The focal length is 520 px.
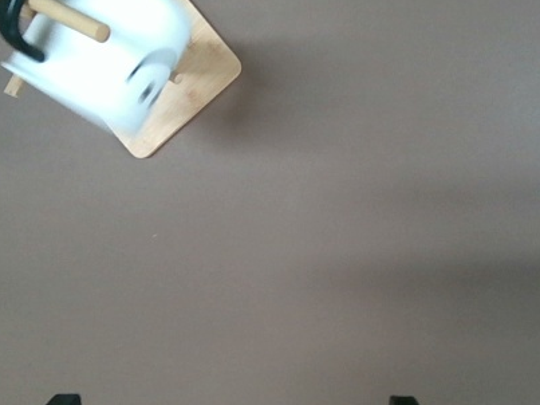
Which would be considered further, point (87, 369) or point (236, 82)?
point (87, 369)

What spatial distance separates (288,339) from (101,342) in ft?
0.763

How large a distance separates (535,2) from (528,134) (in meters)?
0.139

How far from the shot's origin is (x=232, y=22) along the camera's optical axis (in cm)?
58.3

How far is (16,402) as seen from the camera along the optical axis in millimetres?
650

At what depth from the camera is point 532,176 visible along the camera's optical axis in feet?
1.891

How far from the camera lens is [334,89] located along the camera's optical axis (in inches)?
22.93

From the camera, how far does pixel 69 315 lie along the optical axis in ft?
2.077

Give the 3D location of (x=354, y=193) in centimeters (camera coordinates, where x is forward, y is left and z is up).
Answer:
(59.2, -9.6, 0.9)

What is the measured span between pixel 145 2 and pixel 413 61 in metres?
0.355

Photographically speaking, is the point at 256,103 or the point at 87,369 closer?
the point at 256,103

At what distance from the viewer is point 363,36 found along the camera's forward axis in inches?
22.62

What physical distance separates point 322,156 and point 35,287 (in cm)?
38.4

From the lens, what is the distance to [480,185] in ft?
1.908

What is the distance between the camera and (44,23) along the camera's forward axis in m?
0.304

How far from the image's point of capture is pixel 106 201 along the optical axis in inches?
24.19

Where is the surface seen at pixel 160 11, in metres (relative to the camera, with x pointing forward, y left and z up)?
(0.310, 0.065, 0.112)

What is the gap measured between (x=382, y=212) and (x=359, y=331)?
14.4cm

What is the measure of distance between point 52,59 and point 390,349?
0.480 meters

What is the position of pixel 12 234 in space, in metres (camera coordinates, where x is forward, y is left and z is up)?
(0.627, 0.313, -0.038)
